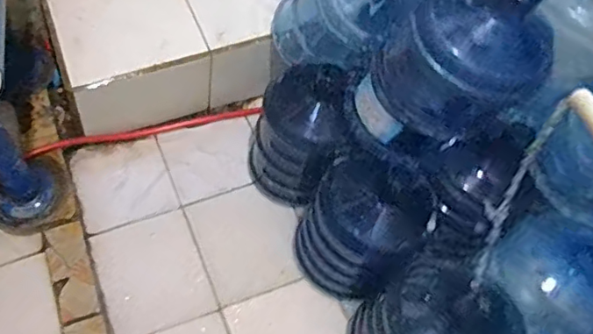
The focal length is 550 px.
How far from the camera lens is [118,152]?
1.605m

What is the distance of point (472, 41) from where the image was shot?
1.079 meters

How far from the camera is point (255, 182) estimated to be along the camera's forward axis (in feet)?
5.333

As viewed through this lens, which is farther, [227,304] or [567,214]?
[227,304]

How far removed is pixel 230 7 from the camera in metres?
1.600

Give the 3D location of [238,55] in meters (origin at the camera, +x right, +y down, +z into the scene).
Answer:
(-0.174, -0.333, 1.610)

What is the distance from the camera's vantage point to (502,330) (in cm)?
128.0

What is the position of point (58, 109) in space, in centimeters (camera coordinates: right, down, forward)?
(-73.4, -17.5, 157.6)

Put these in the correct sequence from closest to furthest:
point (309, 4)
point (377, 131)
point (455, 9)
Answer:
point (455, 9) < point (377, 131) < point (309, 4)

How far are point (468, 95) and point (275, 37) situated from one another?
59.8 cm

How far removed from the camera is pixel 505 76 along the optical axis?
117.2cm

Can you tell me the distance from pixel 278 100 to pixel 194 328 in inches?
25.30

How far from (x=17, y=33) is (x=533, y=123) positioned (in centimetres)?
144.4

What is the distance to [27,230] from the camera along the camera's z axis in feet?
4.645

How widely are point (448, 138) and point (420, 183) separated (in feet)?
0.384

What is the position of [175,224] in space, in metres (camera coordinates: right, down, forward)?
(-0.352, 0.167, 1.565)

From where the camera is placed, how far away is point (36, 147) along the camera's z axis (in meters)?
1.512

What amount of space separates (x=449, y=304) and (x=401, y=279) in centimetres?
10.4

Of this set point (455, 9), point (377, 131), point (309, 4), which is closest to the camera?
point (455, 9)

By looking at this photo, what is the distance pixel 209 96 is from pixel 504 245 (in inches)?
34.34

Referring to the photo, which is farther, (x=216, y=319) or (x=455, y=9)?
(x=216, y=319)

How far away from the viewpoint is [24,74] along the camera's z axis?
5.265ft

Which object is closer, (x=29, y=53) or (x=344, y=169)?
(x=344, y=169)
